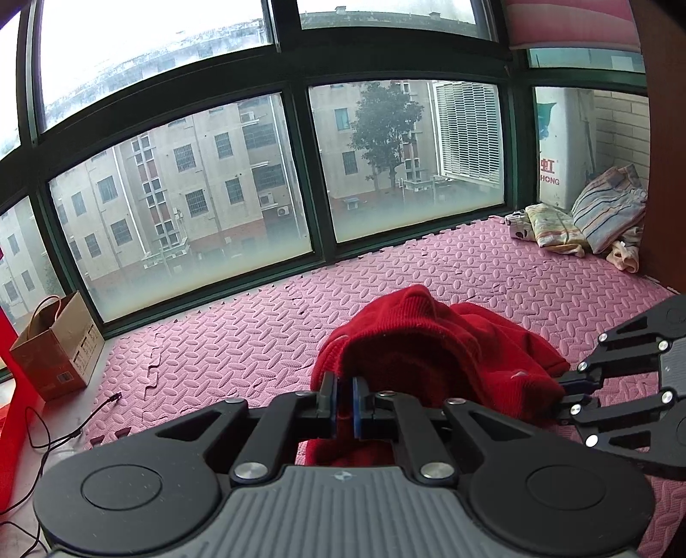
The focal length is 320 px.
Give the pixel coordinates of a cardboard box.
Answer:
(56, 348)

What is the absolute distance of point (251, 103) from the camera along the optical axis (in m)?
0.546

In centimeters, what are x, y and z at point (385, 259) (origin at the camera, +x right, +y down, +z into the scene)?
(8.7, -9.2, 67.8)

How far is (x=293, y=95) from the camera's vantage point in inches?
21.22

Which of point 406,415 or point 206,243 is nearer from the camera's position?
point 406,415

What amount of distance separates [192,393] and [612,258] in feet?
2.687

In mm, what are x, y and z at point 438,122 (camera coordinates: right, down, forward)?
(242, -461, 701)

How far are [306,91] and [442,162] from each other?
40.1 cm

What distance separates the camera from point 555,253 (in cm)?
57.9

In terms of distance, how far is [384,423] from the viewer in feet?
0.317

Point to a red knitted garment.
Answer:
(433, 344)

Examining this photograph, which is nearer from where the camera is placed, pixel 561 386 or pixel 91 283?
pixel 561 386

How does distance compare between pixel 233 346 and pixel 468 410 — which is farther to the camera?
pixel 233 346

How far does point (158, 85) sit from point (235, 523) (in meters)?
0.694

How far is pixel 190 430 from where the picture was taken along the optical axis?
0.077m

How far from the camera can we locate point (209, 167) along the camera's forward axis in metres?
0.581

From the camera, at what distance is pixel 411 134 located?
2.275 ft

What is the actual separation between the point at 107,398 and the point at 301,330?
0.366m

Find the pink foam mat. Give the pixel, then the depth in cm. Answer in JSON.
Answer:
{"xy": [257, 335], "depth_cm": 50.8}

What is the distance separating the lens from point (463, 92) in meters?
0.676
